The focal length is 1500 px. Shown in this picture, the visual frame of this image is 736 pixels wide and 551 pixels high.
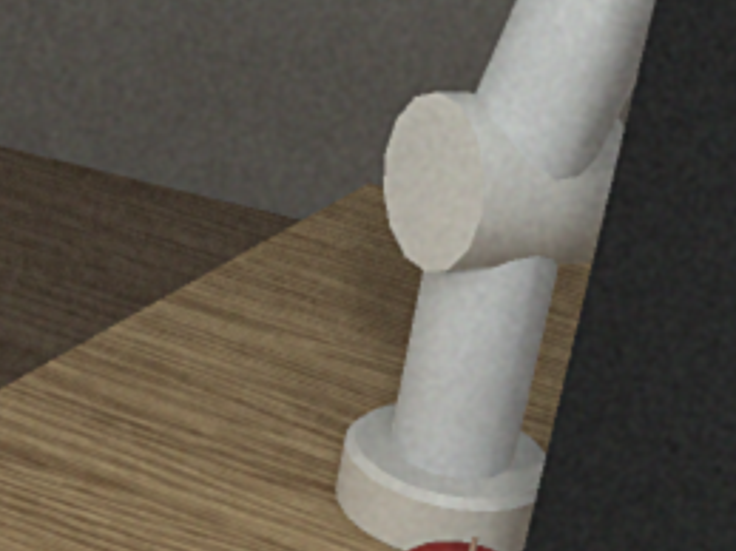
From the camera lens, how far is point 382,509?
69.2 centimetres

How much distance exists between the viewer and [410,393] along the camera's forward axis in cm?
70.1

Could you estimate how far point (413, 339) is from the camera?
0.700m

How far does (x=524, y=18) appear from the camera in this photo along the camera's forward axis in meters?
0.615

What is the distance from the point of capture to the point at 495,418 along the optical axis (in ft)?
2.266

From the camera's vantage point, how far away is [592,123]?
0.627 m

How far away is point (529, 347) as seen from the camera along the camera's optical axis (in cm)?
68.6

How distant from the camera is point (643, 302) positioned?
1.356 feet

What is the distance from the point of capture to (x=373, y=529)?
69.8 cm

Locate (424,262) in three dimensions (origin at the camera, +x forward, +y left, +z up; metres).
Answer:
(0.662, -0.025, 0.006)
